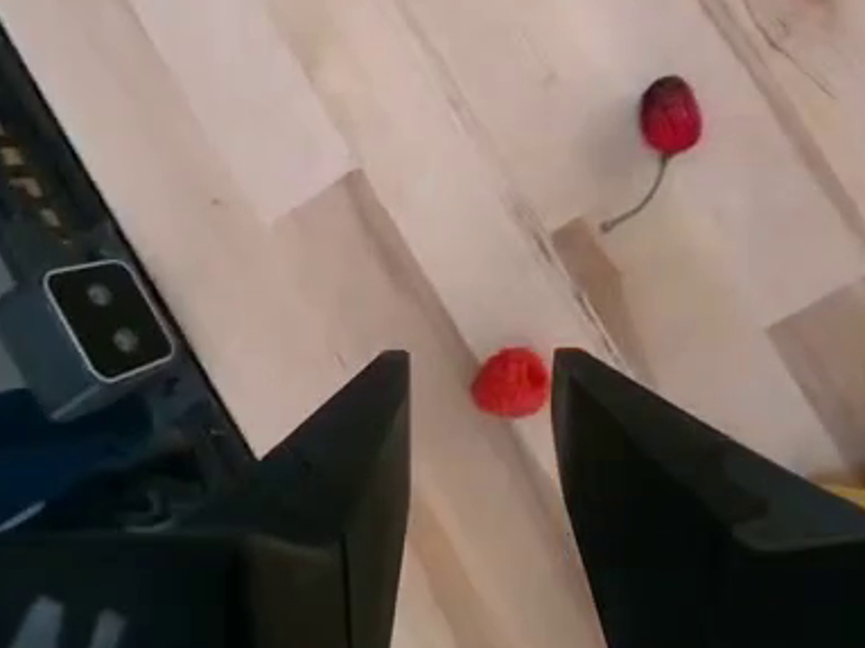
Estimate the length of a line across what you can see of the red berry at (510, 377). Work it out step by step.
Real size ≈ 2.3 cm
Edges: (510, 348), (510, 418)
Size in the image = 418 − 348 = 70 px
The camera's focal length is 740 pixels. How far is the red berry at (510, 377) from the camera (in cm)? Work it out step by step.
Depth = focal length × real size ÷ size in the image = 740 × 2.3 ÷ 70 = 24.3 cm
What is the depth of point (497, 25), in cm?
25.2
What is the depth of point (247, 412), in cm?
28.3
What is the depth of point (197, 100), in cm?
27.7
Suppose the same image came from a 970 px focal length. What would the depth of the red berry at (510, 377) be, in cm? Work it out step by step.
Depth = focal length × real size ÷ size in the image = 970 × 2.3 ÷ 70 = 31.9 cm
